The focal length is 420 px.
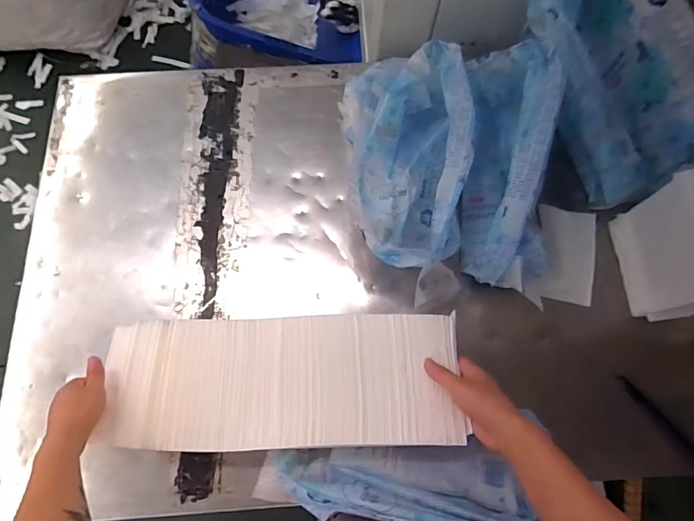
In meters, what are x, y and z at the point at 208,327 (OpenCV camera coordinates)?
(-0.175, 0.085, 0.535)

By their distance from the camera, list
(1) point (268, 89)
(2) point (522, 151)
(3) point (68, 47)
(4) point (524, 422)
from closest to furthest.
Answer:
(4) point (524, 422)
(2) point (522, 151)
(1) point (268, 89)
(3) point (68, 47)

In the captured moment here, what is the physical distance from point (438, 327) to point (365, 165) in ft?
0.85

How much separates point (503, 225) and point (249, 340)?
352 mm

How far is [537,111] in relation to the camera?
1.753 feet

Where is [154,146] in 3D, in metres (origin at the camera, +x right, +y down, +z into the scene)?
(-0.324, -0.193, 0.713)

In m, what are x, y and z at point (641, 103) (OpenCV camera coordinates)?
(0.415, -0.221, 0.594)

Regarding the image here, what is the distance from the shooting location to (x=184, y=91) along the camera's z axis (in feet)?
2.46

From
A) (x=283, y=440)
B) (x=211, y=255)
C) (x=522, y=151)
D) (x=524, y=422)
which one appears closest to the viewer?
(x=524, y=422)

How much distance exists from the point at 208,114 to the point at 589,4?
0.63 meters

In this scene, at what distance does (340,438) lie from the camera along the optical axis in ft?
1.58

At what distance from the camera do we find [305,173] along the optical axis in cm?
70.1

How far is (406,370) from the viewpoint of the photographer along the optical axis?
1.686ft

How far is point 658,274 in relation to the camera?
0.55 m

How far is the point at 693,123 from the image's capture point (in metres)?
0.54

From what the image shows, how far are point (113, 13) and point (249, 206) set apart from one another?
4.866 feet

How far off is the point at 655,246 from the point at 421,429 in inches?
15.25

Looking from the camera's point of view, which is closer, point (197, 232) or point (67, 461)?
point (67, 461)

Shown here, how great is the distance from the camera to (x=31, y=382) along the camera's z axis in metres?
0.60

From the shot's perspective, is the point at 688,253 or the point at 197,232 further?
the point at 197,232

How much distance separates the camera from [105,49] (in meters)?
1.65

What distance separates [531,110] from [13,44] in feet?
6.11

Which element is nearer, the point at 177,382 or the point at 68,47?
the point at 177,382
